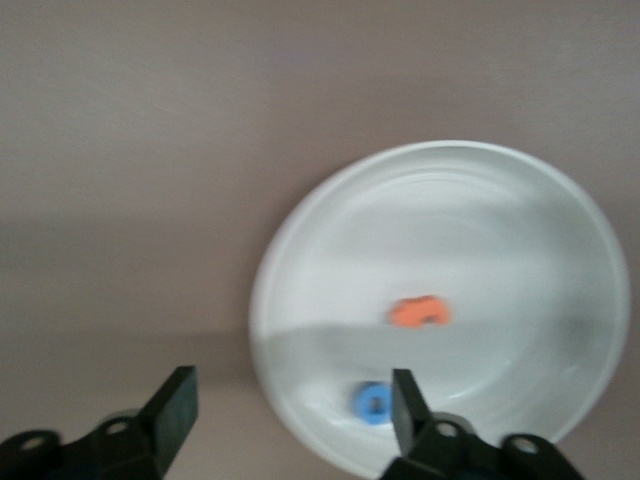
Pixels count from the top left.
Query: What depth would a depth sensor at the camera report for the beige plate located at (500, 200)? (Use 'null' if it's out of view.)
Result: That's 209 mm.
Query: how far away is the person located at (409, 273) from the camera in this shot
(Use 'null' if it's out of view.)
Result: null
